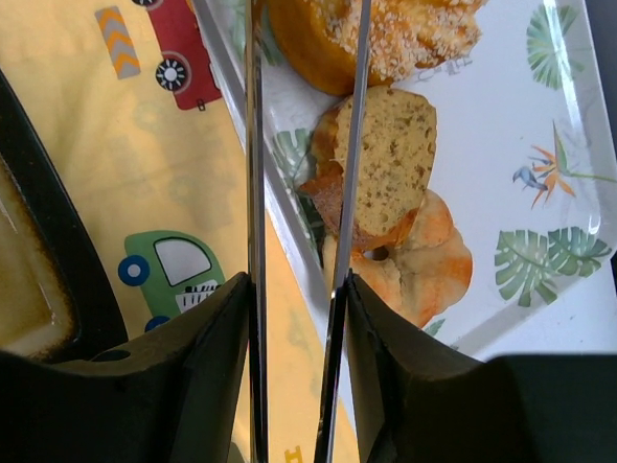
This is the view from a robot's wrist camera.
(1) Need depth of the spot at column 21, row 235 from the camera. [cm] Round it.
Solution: 22
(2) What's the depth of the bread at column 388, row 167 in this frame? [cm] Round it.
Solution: 26
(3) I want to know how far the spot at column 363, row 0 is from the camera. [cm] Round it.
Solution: 20
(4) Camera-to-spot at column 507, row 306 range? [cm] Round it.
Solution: 37
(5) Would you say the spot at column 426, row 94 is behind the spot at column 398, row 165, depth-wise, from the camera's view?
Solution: Yes
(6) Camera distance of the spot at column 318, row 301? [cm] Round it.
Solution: 30
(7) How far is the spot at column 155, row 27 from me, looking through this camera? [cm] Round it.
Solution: 25
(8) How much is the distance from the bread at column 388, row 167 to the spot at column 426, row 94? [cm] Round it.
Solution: 9
